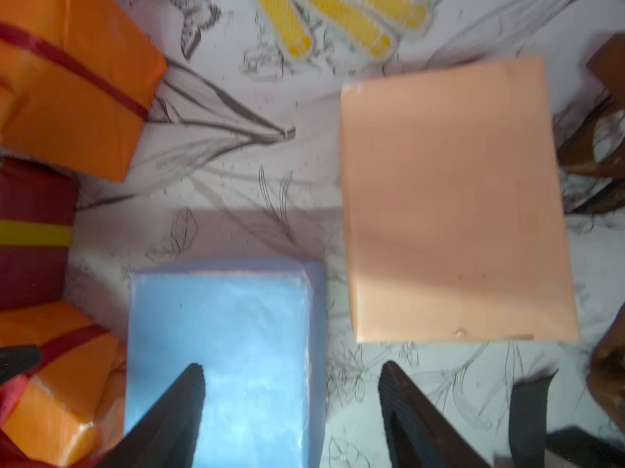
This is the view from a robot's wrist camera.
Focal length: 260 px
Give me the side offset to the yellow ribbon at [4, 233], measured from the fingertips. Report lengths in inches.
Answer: Estimate: 9.9 in to the left.
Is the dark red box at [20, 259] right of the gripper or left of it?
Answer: That's left.
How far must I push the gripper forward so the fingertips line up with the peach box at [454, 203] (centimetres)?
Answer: Looks like 9.5 cm.
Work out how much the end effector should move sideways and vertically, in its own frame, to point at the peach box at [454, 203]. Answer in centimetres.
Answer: To center the peach box at [454, 203] on the tool axis, the gripper moves 10.3 cm to the right and 2.7 cm up.
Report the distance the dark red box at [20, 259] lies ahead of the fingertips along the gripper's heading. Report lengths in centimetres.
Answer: 14.0 cm from the fingertips.
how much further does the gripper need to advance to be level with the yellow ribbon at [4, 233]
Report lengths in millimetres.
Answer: I'd say 138 mm.
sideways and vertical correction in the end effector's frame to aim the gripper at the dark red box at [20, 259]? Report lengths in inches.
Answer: You'd move 9.9 in to the left and 1.7 in down.
